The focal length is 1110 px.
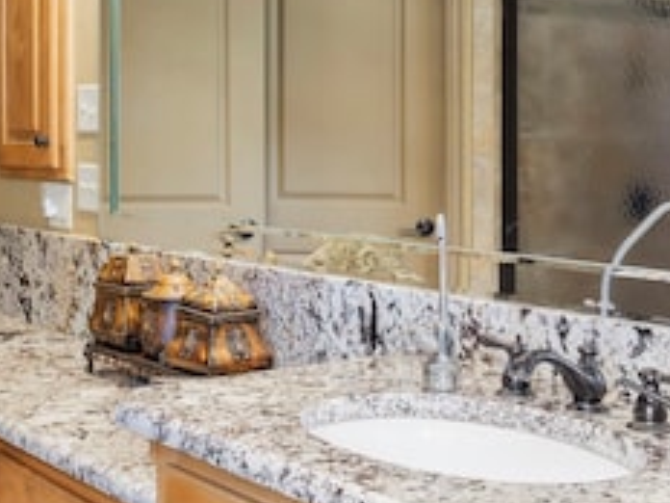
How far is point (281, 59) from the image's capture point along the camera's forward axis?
2008 millimetres

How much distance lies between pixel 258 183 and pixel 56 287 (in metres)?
0.72

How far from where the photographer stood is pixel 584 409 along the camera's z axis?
141 cm

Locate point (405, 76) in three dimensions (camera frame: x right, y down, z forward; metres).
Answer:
(0.11, -0.28, 1.79)

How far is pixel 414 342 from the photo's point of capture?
1.77 meters

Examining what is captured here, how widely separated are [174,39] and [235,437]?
1.25m

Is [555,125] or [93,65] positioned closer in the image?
[555,125]

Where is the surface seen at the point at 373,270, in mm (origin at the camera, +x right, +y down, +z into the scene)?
(58, 29, 1879)

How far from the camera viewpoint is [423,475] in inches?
43.5

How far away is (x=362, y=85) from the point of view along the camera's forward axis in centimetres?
187

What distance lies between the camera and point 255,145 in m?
2.09

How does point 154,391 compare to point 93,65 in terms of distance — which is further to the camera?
point 93,65

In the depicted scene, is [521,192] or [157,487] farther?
[521,192]

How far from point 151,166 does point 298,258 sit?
1.60ft

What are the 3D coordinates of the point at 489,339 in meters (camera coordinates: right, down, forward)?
(0.21, 0.12, 1.62)

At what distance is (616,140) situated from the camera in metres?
1.51

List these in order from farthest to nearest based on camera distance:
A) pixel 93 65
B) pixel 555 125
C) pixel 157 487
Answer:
pixel 93 65 > pixel 555 125 > pixel 157 487

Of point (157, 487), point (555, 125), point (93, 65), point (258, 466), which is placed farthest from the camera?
point (93, 65)

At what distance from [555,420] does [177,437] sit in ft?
1.46

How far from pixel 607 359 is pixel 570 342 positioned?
0.06 metres

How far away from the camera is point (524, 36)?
1.63m

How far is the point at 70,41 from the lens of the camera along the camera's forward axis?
249 cm
